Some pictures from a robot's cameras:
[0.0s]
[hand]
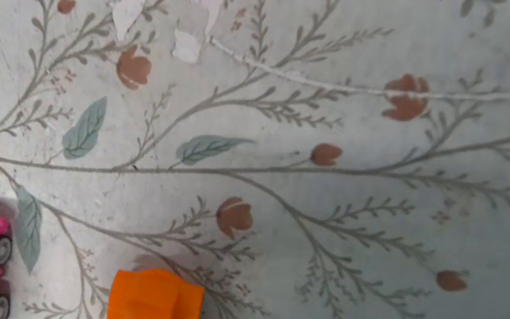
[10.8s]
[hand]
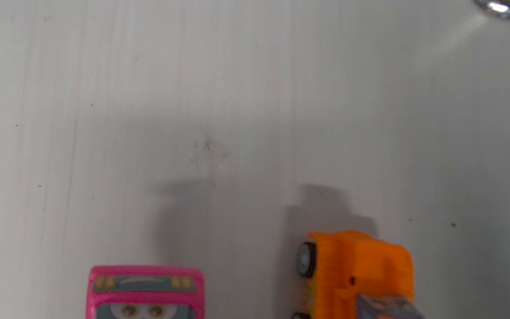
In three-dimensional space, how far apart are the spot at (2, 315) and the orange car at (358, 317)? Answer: Just about 4.3 in.
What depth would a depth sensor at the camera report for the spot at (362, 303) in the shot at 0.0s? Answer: Approximately 5.0 in.
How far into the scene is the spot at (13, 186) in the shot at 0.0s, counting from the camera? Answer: I'd estimate 4.9 in.
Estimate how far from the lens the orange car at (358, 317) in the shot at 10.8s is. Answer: Maybe 4.4 in.
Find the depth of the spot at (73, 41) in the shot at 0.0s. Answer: Depth: 4.9 in.
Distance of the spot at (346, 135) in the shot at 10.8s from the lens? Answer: It's 6.0 in away.
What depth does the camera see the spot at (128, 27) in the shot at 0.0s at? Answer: Looks like 4.9 in.
